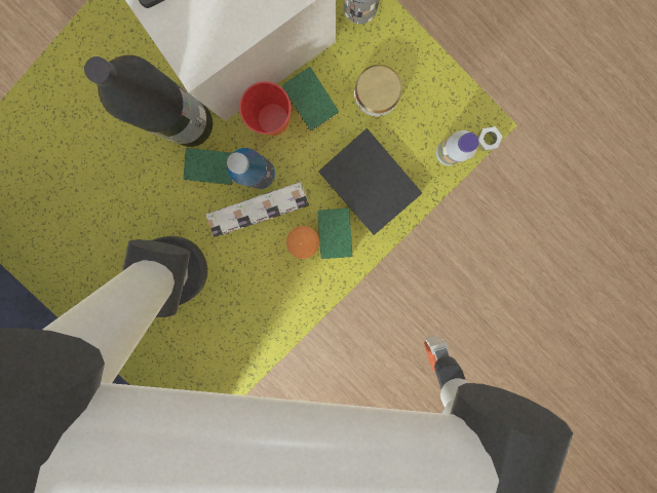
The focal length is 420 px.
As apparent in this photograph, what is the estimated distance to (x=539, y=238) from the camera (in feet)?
5.22

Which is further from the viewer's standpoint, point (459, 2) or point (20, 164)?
point (459, 2)

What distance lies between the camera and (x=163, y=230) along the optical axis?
821 millimetres

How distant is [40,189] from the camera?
819 millimetres

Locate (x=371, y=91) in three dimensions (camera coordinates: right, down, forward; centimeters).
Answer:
(7.6, -27.6, 75.6)

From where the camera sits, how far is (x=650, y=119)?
60.78 inches

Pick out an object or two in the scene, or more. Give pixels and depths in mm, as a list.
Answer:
- can (378, 89): 755 mm
- bottle (250, 168): 651 mm
- nut (495, 139): 782 mm
- sponge (310, 100): 762 mm

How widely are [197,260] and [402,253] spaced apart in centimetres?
97.1

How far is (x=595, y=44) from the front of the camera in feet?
5.00

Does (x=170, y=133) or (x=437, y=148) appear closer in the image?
(x=170, y=133)

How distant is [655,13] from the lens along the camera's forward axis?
1.51 meters

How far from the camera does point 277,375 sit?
1659 millimetres

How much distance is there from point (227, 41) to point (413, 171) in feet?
1.29

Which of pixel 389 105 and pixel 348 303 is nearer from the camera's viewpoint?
pixel 389 105

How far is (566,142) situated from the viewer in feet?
5.11

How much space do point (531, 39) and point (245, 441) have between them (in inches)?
67.37

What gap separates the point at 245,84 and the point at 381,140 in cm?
26.4

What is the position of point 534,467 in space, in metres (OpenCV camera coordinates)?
(0.168, 0.180, 0.346)
